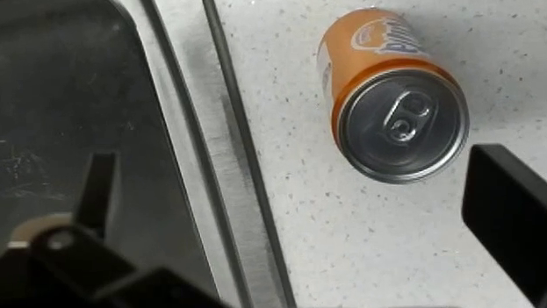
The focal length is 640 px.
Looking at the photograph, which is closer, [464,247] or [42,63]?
[464,247]

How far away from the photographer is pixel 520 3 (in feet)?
1.20

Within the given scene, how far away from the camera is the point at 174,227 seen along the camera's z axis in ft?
1.92

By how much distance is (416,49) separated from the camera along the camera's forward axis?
0.30m

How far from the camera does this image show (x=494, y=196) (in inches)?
6.26

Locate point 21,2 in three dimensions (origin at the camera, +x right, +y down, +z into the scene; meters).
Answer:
(-0.197, -0.119, 0.473)

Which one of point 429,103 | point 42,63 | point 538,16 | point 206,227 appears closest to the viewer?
point 429,103

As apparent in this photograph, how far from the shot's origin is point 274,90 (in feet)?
1.27

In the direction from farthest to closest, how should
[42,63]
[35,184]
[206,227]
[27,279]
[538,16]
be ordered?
1. [35,184]
2. [42,63]
3. [206,227]
4. [538,16]
5. [27,279]

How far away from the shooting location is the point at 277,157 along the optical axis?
16.03 inches

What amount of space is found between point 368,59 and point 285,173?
13.8 cm

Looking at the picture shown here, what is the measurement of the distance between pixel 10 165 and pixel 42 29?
0.14 meters

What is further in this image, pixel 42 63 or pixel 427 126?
pixel 42 63

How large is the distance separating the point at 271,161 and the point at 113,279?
309 mm

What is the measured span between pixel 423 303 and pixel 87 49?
0.31 metres

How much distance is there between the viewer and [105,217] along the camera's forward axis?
0.12 m

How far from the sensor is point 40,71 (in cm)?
51.4

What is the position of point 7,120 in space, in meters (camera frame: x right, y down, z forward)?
(-0.233, -0.028, 0.536)

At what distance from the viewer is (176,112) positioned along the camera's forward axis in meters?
0.39

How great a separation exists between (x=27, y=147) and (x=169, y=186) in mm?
132

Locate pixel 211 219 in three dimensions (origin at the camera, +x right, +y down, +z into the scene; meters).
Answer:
(-0.042, 0.043, 0.426)

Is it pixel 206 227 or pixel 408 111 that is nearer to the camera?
pixel 408 111

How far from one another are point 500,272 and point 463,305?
0.03 m
